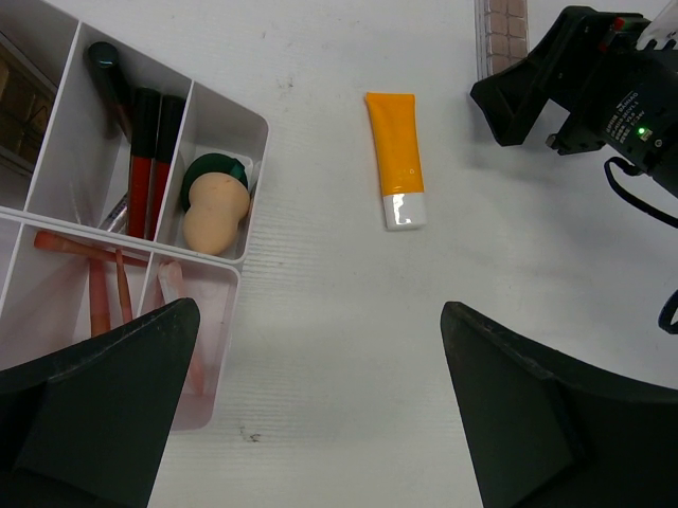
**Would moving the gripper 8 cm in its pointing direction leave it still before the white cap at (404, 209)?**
Yes

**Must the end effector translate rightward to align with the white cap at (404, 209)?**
Yes

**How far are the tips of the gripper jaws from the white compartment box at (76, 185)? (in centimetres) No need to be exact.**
17 cm

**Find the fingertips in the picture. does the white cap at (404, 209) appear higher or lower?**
Higher

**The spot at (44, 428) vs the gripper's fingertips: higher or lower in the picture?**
Lower

